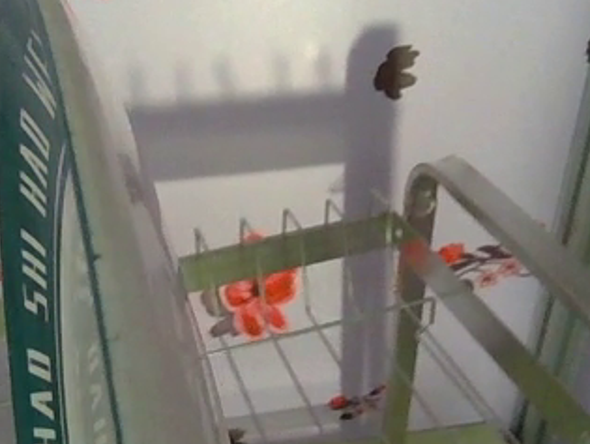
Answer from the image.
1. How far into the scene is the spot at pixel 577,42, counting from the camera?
571 millimeters
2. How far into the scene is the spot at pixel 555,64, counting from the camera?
579 millimeters
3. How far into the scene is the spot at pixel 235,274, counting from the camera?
470 millimeters
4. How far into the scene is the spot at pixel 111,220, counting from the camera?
73 millimeters
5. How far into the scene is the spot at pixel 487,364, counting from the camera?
749 millimeters
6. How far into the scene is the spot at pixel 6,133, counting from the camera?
154 millimeters
